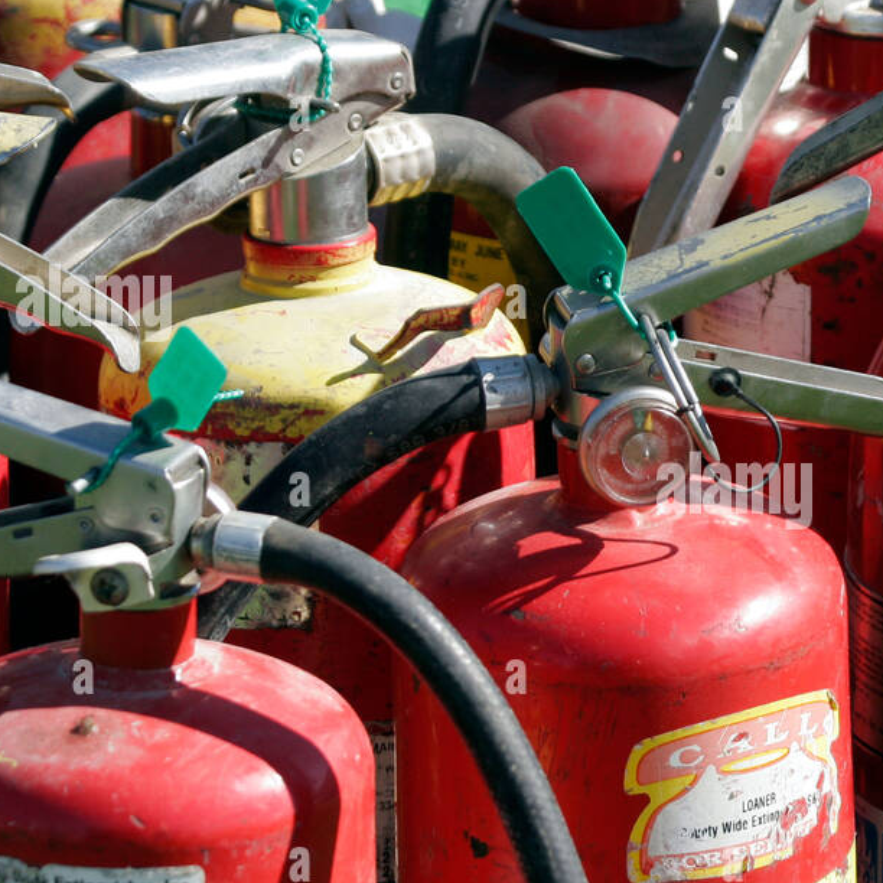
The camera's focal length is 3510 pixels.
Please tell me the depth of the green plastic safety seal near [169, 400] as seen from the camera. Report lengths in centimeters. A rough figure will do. Measured from the camera, the green plastic safety seal near [169, 400] is 108 cm away.
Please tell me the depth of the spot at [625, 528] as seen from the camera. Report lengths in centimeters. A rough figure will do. Measured from the camera, the spot at [625, 528] is 116 cm away.
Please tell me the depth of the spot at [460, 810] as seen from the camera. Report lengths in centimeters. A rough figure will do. Measured from the camera, the spot at [460, 810] is 115 cm away.
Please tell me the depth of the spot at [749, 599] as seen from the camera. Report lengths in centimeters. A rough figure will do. Measured from the camera, the spot at [749, 599] is 114 cm away.
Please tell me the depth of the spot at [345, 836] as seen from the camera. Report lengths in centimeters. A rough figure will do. Measured from the camera, the spot at [345, 836] is 110 cm away.
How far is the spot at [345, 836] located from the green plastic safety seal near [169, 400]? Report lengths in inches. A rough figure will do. The green plastic safety seal near [169, 400] lies at a distance from the spot at [345, 836] of about 6 in.
